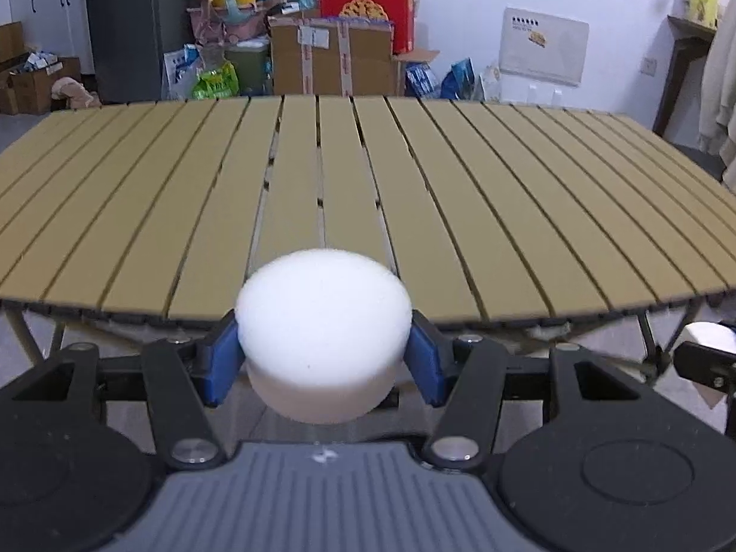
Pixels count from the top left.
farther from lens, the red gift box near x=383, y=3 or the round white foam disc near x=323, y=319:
the red gift box
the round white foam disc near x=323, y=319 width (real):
5.0 cm
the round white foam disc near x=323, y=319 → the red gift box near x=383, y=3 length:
181.4 cm
